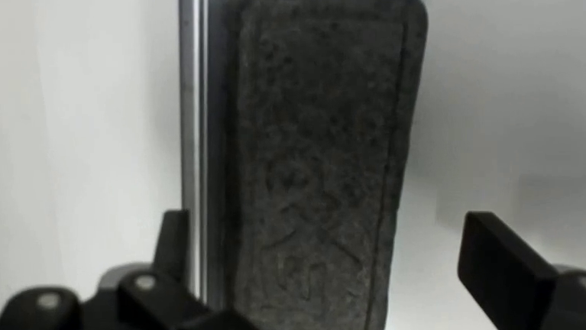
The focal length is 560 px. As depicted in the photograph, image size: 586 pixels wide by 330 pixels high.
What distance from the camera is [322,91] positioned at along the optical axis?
0.15 meters

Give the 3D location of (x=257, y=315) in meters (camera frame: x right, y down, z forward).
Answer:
(-0.011, 0.046, 0.169)

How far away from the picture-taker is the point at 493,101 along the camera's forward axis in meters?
0.18

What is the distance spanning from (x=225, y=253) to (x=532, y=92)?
0.10 metres

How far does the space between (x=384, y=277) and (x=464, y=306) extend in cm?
4.6

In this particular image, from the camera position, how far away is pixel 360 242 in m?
0.17

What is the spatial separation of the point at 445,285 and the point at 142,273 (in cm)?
12.2

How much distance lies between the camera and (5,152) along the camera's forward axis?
45.4 cm

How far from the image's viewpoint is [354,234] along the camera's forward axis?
6.51 inches

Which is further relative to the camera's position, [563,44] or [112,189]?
[112,189]

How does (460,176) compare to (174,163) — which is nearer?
(460,176)

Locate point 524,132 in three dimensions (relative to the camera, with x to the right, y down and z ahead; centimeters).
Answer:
(6.7, -0.9, 17.5)

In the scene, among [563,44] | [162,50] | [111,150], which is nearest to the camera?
[563,44]

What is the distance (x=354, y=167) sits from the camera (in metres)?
0.16

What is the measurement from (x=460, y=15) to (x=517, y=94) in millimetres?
29

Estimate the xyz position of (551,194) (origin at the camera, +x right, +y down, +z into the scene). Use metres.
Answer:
(0.075, 0.009, 0.175)

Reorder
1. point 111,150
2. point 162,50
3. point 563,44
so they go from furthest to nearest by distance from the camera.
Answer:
point 111,150 > point 162,50 > point 563,44

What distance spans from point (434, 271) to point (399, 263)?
0.042 ft

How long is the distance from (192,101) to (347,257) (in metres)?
0.06

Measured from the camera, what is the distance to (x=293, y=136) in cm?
15.2

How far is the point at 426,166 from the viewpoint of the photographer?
19.6cm

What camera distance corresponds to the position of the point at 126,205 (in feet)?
1.06
